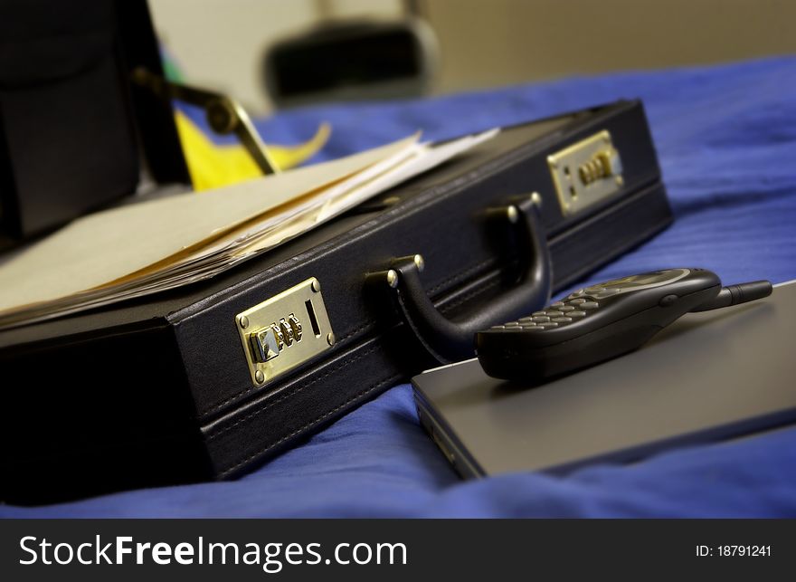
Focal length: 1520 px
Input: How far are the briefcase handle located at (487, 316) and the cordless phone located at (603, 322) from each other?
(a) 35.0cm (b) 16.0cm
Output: b
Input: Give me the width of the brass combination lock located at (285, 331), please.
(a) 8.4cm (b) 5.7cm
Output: b
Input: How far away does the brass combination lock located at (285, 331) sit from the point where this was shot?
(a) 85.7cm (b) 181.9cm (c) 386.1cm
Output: a
